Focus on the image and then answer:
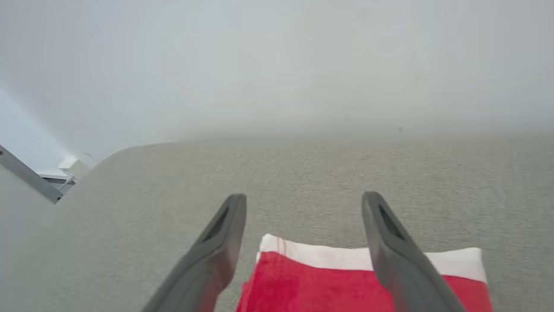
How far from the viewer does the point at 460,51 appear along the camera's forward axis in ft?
1.238

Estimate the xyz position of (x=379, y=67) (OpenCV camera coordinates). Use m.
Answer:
(0.153, -0.132, 0.438)

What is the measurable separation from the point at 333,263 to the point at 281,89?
404mm

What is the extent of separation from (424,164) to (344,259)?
6.20 inches

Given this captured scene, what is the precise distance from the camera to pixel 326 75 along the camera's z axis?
0.483m

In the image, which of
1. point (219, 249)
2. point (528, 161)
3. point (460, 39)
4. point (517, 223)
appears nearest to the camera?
point (219, 249)

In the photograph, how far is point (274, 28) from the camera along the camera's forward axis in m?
0.469

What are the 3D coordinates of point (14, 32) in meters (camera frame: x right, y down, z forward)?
(-0.570, -0.267, 0.713)

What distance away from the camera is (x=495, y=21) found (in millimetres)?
341

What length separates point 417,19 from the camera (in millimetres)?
377

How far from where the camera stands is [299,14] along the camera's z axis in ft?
1.441

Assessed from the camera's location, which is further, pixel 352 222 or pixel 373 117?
pixel 373 117

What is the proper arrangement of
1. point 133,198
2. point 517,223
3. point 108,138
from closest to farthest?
point 517,223, point 133,198, point 108,138

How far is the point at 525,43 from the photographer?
0.339 m

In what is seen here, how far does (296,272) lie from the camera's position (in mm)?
180

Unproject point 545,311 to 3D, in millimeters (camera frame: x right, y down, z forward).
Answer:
(164, 94, 144)

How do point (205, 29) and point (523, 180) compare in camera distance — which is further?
point (205, 29)

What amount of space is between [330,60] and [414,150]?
0.223 m

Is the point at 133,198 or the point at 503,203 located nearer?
the point at 503,203

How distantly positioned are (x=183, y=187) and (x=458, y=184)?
328 mm

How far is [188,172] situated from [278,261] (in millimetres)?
277

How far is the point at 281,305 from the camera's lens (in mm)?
169

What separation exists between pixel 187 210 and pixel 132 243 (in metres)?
0.072
